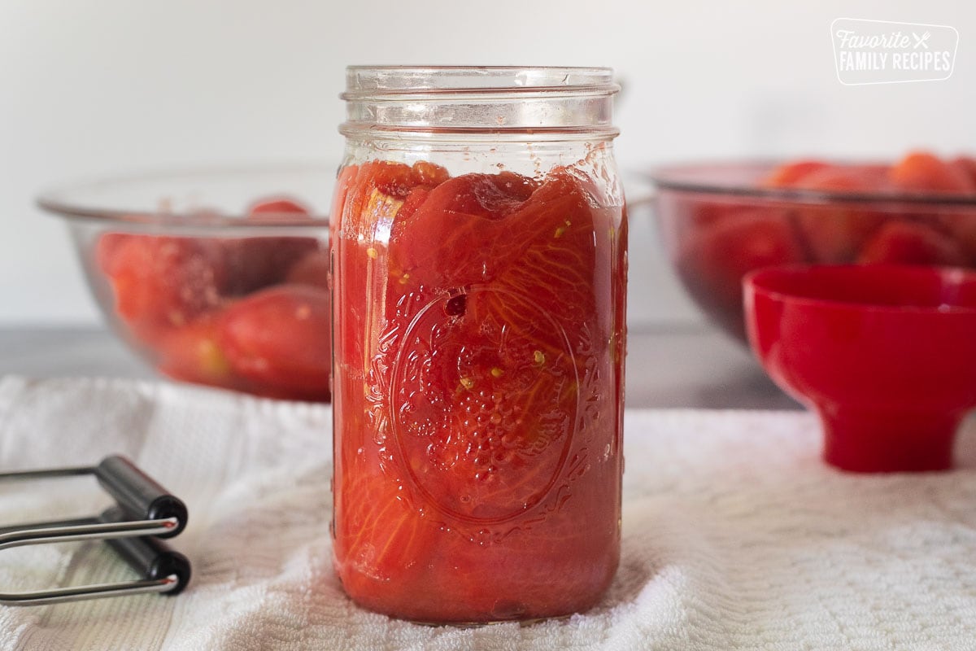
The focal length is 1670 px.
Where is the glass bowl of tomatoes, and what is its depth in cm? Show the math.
Pixel: (214, 273)
Endpoints: (53, 190), (328, 331)
Size in pixels = √((328 − 53)² + (331 − 190)²) = 309 px
Physical size ≈ 13.8 cm
Depth = focal length × physical size / size in pixels = 1670 × 13.8 / 309 = 74.6 cm
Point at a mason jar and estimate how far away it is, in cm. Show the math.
Pixel: (479, 343)
Endpoints: (475, 621), (479, 70)
Size in pixels = √((479 − 475)² + (621 − 70)²) = 551 px
Physical size ≈ 17.0 cm
Depth = focal length × physical size / size in pixels = 1670 × 17.0 / 551 = 51.5 cm
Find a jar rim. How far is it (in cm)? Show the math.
Pixel: (474, 81)
Endpoints: (346, 81), (613, 81)
Size in pixels = 613 − 346 = 267 px
Physical size ≈ 8.2 cm
Depth = focal length × physical size / size in pixels = 1670 × 8.2 / 267 = 51.3 cm
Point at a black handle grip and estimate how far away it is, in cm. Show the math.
Pixel: (140, 493)
Endpoints: (98, 464), (185, 525)
Size in pixels = √((185 − 98)² + (525 − 464)²) = 106 px
Physical size ≈ 3.6 cm
Depth = focal length × physical size / size in pixels = 1670 × 3.6 / 106 = 56.7 cm
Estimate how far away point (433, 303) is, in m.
0.509
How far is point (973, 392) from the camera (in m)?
0.650
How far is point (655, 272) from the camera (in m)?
1.003
